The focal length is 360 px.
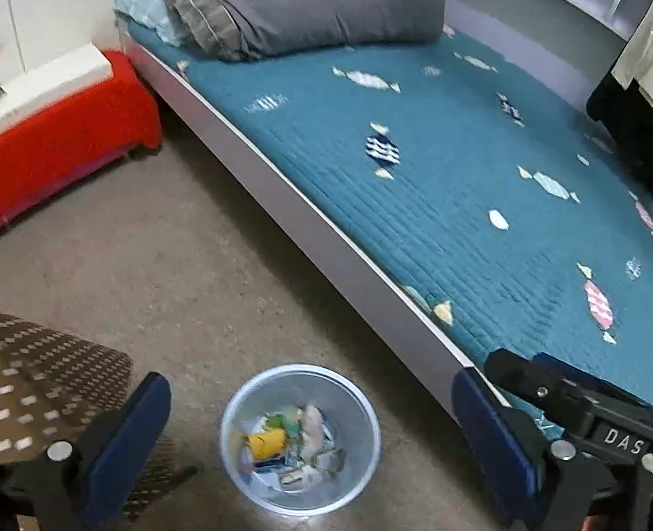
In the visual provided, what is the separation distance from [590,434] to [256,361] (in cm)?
78.2

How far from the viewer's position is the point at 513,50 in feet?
3.700

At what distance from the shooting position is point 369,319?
2.008 ft

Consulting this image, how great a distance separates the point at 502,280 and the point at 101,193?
45.99 inches

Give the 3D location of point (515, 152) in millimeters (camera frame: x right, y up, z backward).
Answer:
(449, 268, -747)

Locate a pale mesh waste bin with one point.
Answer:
[242, 446]

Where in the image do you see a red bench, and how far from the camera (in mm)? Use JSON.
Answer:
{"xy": [42, 158], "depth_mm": 803}

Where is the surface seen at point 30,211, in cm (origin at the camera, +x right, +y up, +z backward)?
(-101.5, 19.7, -93.1)

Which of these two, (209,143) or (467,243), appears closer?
(467,243)

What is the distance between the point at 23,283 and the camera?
2.621 ft

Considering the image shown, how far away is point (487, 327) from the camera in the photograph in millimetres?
464

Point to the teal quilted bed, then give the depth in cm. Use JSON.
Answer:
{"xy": [454, 175], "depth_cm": 64.4}

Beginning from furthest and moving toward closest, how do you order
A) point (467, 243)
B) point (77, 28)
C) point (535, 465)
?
point (77, 28), point (467, 243), point (535, 465)

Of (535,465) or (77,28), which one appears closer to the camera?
(535,465)

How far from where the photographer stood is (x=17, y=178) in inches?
30.21

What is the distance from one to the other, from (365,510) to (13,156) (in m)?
1.313

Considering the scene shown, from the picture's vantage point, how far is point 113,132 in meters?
0.947

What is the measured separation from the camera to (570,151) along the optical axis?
32.88 inches

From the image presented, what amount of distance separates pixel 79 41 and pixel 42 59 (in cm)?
15.3

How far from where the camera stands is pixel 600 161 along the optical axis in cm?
86.2
